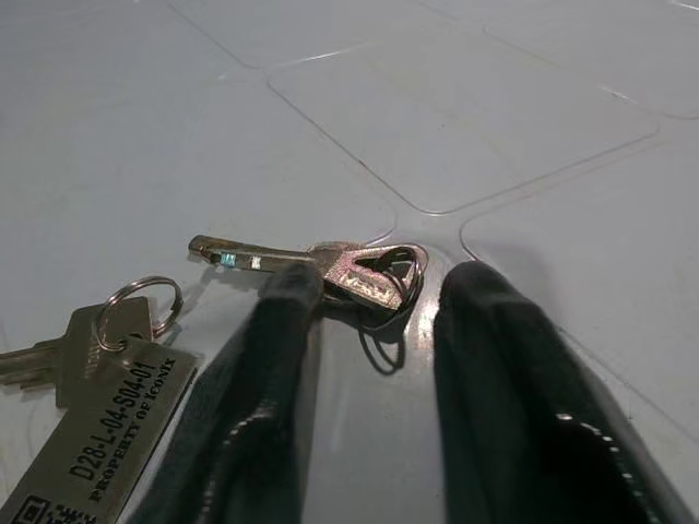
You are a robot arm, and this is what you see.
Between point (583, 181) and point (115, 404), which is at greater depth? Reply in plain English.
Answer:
Point (583, 181) is the more distant one.
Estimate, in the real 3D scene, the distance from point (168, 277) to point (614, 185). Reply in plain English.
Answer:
Just about 14.2 centimetres.
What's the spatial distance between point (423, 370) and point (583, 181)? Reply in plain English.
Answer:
Around 9.3 centimetres.
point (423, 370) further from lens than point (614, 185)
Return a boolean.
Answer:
false
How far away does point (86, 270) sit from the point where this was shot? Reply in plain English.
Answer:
Somewhere near 12.1 centimetres.
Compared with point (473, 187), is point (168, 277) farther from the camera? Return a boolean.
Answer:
false
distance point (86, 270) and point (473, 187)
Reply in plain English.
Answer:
Roughly 11.7 centimetres.
